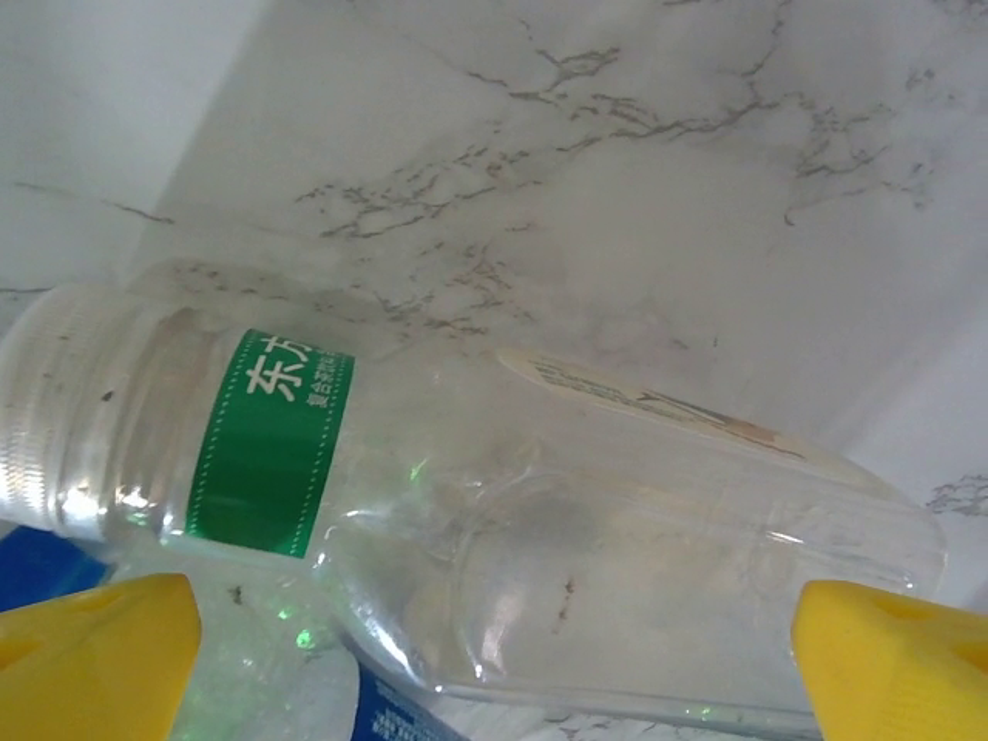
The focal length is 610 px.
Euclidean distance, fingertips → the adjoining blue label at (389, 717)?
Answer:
Approx. 2.1 inches.
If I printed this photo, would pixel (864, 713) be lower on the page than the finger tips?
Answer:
Yes.
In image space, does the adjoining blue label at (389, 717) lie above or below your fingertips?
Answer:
Below.
